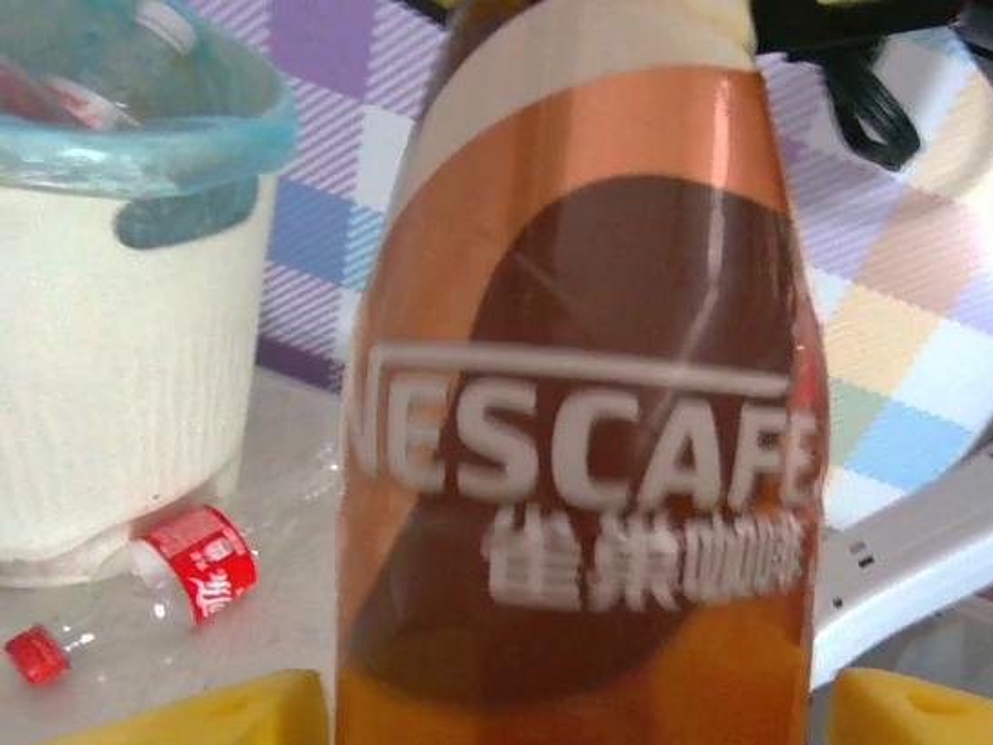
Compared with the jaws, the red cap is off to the left.
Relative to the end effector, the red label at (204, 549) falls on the left.
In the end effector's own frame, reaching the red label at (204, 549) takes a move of 22.8 cm to the left, 18.3 cm down and 29.8 cm forward.
